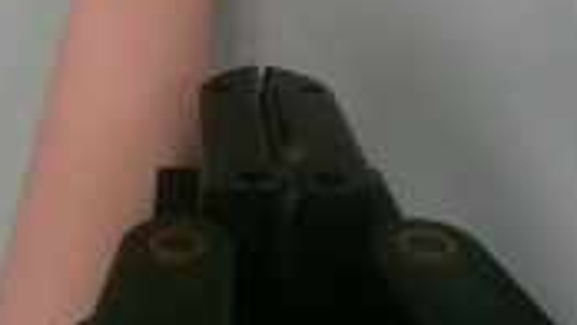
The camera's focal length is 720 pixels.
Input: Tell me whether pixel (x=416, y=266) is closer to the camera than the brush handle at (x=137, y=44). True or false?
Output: true
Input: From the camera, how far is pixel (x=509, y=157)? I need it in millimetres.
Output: 141 millimetres
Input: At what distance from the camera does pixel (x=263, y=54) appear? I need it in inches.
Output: 5 inches
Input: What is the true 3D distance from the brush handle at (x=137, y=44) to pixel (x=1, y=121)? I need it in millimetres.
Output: 46 millimetres
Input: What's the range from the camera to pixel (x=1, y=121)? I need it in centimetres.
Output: 13 centimetres
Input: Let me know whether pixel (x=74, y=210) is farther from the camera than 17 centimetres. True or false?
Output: false
